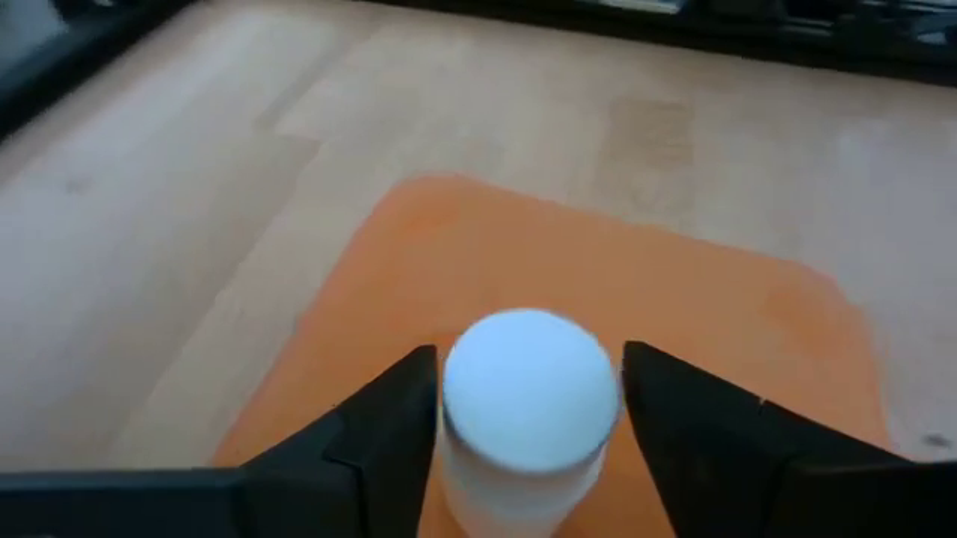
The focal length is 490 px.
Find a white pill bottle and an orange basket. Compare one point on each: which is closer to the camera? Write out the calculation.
White pill bottle: pixel (527, 419), depth ≈ 9.0 cm
Orange basket: pixel (703, 313), depth ≈ 19.4 cm
Comparison: 9.0 < 19.4
Closer: white pill bottle
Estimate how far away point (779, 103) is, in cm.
28.0
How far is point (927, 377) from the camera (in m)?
0.18
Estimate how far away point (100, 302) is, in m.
0.19
